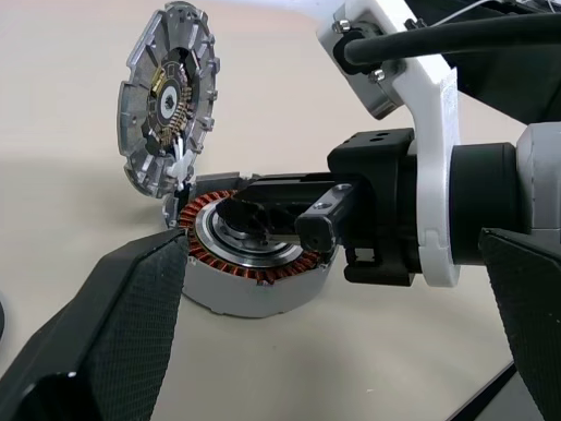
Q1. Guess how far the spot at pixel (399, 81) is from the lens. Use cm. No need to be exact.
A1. 13 centimeters

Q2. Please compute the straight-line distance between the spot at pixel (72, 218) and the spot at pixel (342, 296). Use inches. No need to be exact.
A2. 6 inches

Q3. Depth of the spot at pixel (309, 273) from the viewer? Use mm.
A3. 205 millimeters

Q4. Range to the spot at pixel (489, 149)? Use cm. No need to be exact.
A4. 14 centimeters

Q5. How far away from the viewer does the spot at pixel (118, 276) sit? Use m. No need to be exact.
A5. 0.07 meters

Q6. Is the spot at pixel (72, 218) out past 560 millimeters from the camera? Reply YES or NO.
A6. NO

